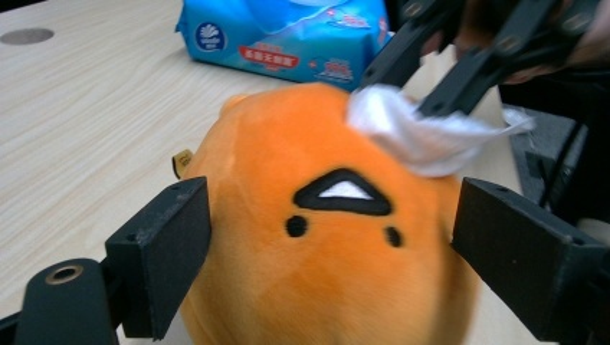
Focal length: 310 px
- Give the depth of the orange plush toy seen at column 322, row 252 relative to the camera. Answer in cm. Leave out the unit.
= 8.2
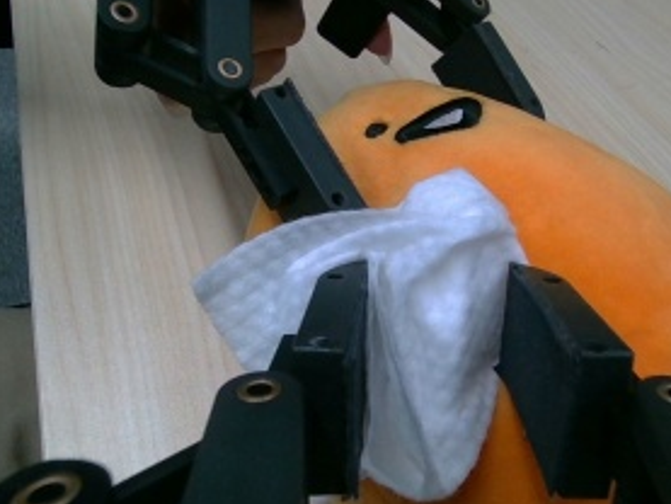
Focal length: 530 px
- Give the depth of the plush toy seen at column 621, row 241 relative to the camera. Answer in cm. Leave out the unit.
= 10.2
